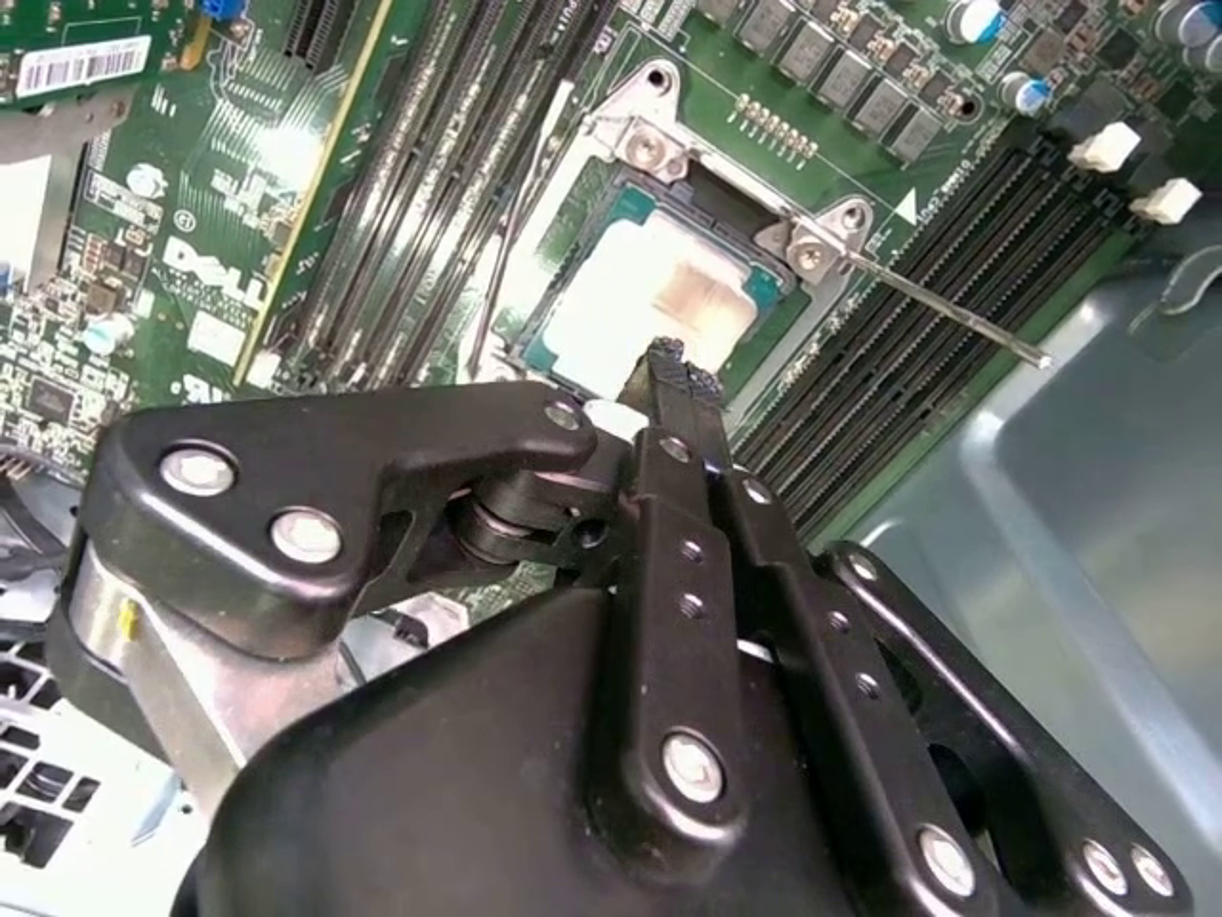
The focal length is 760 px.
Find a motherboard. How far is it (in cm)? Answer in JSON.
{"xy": [346, 195], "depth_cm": 17.2}
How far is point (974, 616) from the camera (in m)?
0.18
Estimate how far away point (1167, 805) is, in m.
0.12
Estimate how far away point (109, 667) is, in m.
0.07
